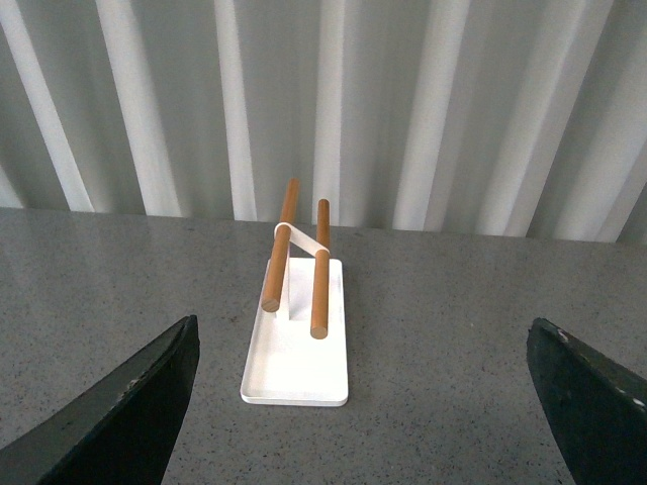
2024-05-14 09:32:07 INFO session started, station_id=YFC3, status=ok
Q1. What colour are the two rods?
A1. Brown

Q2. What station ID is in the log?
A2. The station ID in the log is YFC3.

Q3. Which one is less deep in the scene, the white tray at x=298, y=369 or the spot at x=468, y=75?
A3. The white tray at x=298, y=369 is the nearer one.

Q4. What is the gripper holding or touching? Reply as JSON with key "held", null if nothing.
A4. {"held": null}

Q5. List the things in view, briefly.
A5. Curtain, dark grey surface, white stand with two rods, black gripper fingers

